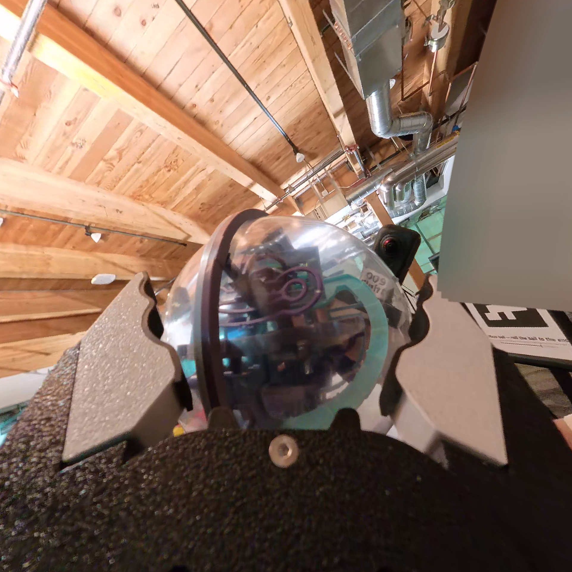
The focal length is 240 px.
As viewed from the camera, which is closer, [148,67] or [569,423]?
[569,423]

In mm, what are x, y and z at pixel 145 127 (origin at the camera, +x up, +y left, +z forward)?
(1476, 1304, 2249)

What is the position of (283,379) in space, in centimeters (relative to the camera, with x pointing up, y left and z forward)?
(-4.4, 0.1, 11.1)

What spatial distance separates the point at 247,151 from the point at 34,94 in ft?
6.16

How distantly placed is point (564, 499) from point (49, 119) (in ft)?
9.76

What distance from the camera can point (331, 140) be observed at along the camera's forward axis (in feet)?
11.44

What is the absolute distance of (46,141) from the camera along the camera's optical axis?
2.01 metres

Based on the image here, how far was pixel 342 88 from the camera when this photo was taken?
2744mm

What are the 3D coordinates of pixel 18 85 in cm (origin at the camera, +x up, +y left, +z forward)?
(136.6, 182.1, 164.4)

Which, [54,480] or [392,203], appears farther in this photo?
[392,203]

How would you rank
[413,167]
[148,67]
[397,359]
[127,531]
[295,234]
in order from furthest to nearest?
[413,167]
[148,67]
[295,234]
[397,359]
[127,531]

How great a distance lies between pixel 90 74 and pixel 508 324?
92.84 inches

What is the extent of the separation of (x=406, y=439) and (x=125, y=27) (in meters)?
2.59

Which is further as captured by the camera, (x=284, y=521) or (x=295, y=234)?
(x=295, y=234)

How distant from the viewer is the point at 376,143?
13.149 feet

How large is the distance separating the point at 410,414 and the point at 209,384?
0.231 feet

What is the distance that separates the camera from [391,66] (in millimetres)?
1771

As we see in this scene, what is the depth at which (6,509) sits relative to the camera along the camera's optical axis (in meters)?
0.04

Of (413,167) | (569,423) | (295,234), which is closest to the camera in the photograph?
(295,234)

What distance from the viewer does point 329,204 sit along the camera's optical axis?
12.691ft

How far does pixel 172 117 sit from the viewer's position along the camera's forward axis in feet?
6.54

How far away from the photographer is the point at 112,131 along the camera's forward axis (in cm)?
216.1

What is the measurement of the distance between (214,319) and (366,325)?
78 mm
